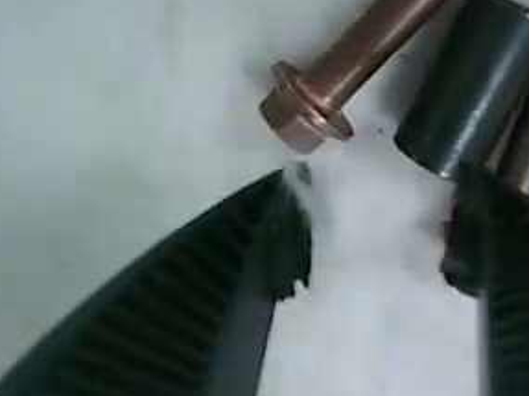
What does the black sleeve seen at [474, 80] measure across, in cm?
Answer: approximately 1.8 cm
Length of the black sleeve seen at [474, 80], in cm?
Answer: approximately 3.5 cm
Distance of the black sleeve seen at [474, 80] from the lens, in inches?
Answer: approximately 5.9 in
